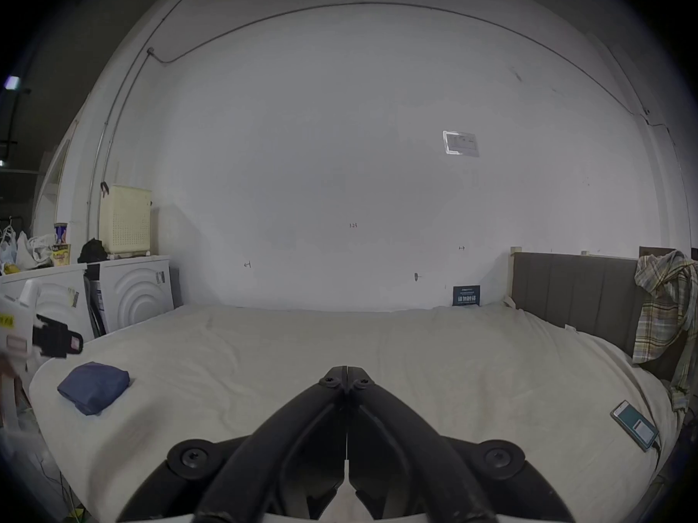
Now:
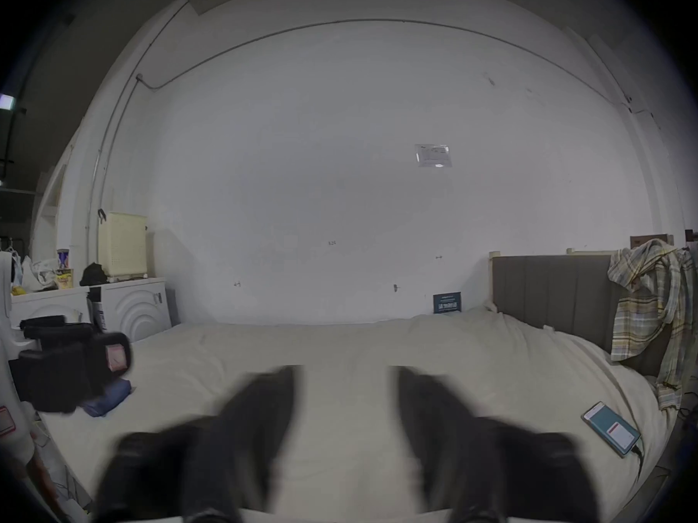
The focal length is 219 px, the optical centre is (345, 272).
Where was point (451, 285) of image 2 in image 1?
[471, 278]
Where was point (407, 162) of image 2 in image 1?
[434, 148]
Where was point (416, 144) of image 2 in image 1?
[444, 131]
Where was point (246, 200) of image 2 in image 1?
[262, 176]
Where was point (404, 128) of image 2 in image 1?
[432, 114]
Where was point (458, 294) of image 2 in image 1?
[477, 288]
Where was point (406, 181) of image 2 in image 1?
[433, 167]
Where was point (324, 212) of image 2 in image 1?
[345, 193]
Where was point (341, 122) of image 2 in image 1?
[367, 102]
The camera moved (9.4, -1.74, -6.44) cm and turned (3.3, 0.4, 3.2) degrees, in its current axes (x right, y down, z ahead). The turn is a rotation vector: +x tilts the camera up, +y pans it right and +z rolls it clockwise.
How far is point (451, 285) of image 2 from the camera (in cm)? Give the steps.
In image 1: (471, 278)
Lens distortion: too large to triangulate
Depth by eye: about 117.9 cm
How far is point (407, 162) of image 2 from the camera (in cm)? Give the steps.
In image 1: (434, 148)
Lens distortion: too large to triangulate
Depth by eye: about 116.7 cm
